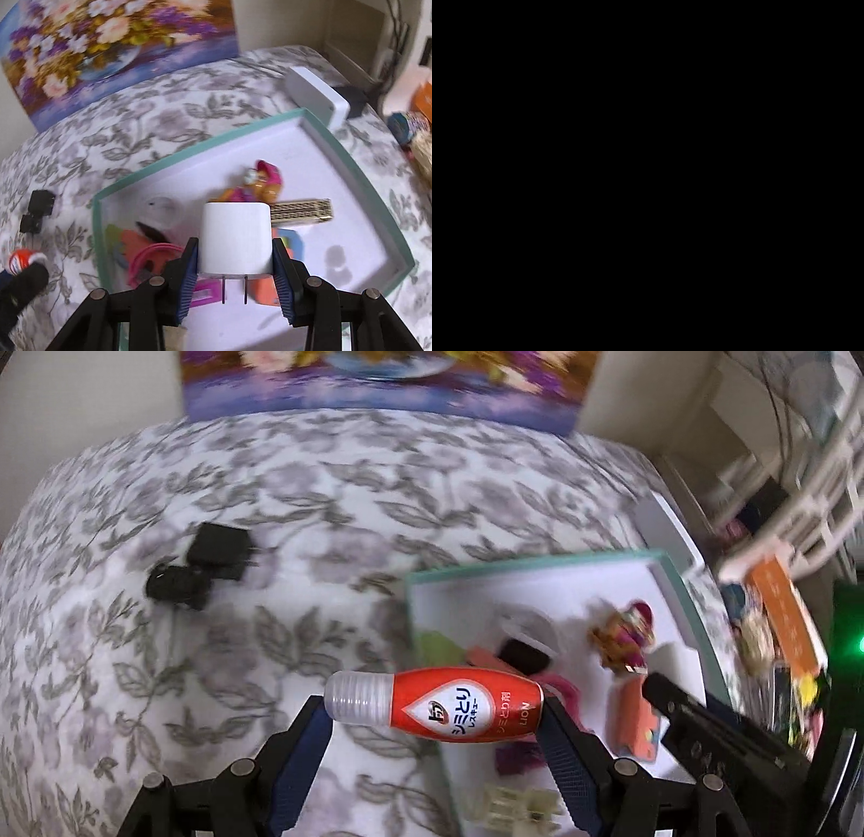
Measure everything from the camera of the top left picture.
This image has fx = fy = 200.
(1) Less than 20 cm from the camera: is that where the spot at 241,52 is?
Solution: No
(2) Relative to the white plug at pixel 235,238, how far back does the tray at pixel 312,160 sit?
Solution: Around 12.1 cm
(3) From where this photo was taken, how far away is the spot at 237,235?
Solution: Around 10.3 cm
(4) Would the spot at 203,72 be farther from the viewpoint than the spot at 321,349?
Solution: Yes
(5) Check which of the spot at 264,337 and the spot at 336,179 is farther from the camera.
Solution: The spot at 336,179
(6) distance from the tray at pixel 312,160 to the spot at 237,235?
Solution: Around 16.6 cm
